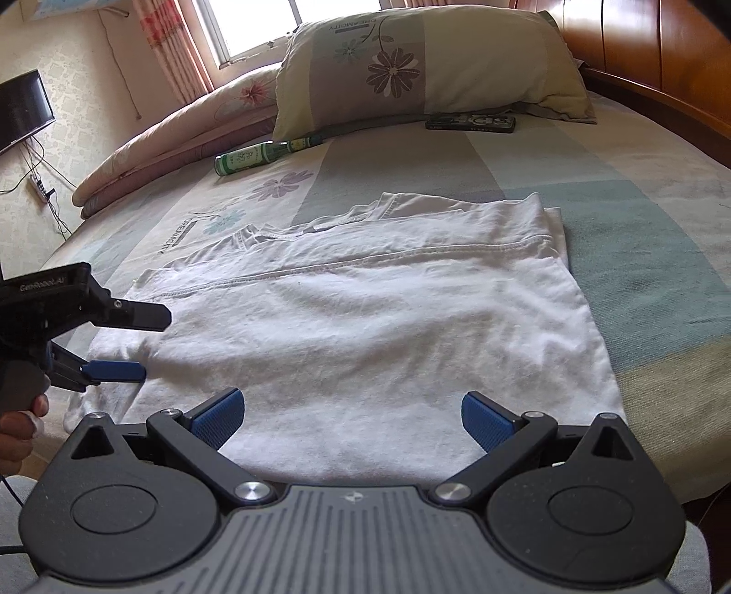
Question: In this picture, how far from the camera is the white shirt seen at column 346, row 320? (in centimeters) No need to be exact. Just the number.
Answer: 23

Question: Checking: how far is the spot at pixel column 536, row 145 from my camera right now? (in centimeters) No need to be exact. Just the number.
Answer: 40

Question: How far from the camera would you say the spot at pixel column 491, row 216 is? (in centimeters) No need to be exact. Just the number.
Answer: 27

